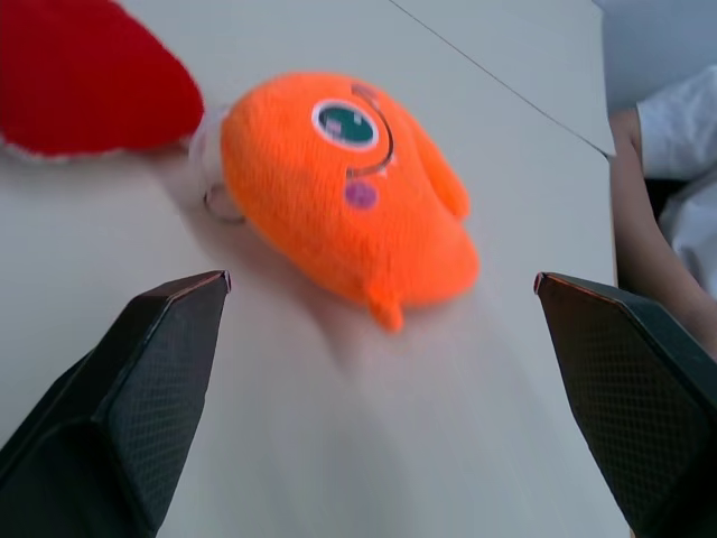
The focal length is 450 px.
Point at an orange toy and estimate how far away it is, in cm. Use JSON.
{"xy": [335, 191], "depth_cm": 13.7}
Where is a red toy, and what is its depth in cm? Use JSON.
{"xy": [78, 67], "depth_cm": 14.1}
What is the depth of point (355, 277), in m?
0.145
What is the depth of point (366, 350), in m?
0.174
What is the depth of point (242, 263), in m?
0.165
